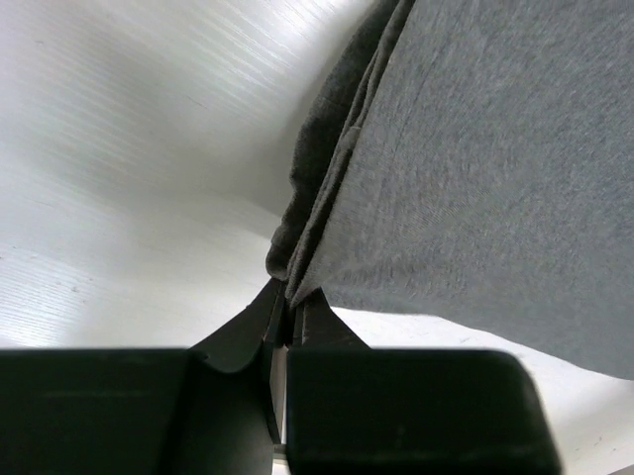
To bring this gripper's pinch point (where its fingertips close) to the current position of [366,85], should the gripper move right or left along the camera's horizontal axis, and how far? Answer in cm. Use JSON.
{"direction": "right", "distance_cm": 2.8}

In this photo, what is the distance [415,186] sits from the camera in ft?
0.595

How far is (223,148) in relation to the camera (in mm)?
166

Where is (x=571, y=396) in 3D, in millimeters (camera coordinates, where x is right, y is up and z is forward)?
(281, -167, 413)

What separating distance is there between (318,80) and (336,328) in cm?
10.4

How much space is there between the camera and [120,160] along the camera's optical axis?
0.531 feet

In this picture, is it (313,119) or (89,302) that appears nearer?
(313,119)

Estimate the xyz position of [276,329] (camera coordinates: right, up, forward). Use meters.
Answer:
(-0.008, -0.021, 0.093)

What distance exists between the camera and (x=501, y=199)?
206 mm

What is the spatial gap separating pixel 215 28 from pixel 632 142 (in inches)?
8.11

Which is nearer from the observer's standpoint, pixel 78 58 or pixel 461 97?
pixel 78 58

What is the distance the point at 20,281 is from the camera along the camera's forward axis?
0.196 metres

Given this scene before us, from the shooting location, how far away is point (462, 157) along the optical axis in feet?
0.597

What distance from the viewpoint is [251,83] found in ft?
0.490

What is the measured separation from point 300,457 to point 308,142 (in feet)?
0.491

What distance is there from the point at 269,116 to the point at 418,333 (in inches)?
7.82

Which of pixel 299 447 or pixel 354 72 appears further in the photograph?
pixel 354 72

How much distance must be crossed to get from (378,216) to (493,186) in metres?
0.067

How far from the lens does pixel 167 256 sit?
0.658ft

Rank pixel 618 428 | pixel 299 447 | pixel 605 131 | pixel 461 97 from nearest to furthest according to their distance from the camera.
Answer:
pixel 299 447, pixel 461 97, pixel 605 131, pixel 618 428

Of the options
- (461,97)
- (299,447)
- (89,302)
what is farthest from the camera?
(89,302)

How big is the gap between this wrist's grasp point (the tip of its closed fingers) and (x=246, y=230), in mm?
59

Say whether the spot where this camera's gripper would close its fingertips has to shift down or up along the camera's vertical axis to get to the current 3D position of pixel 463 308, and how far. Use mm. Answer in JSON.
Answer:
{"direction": "down", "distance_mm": 28}

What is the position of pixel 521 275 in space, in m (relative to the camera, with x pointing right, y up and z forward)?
(0.138, -0.022, 0.251)

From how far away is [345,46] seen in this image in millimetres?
146

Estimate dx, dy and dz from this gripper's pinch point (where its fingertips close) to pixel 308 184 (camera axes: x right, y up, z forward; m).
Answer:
(0.005, 0.042, 0.027)

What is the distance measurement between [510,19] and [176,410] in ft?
0.567
